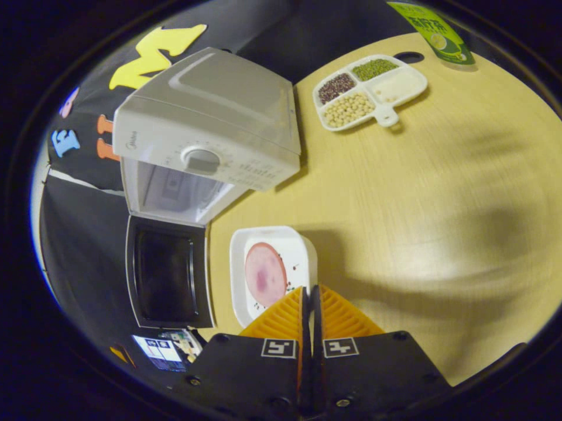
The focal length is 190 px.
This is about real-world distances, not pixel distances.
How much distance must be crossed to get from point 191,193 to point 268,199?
0.28 meters

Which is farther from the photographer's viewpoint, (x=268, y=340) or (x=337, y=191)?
(x=337, y=191)

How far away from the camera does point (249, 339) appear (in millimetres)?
62

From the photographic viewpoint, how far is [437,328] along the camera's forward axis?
0.262 feet

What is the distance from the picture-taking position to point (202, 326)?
0.40 metres

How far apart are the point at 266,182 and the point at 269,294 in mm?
164

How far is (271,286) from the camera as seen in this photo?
0.629ft

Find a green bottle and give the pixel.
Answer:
[437, 32]

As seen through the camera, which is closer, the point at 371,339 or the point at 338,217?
the point at 371,339

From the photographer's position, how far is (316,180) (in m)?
0.23

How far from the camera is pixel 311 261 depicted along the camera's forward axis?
0.461 feet

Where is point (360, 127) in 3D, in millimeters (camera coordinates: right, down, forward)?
(91, -115, 188)

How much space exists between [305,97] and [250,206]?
26.4 centimetres

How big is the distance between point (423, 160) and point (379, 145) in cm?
5.4

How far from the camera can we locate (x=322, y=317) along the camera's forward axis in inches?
3.44

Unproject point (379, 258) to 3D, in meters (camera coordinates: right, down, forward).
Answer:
(0.087, 0.049, 0.146)

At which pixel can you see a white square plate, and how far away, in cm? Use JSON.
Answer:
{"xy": [272, 272], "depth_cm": 19.3}

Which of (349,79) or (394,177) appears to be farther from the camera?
(349,79)

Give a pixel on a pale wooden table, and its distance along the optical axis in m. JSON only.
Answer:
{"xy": [425, 193], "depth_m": 0.122}

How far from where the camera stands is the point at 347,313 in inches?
3.51
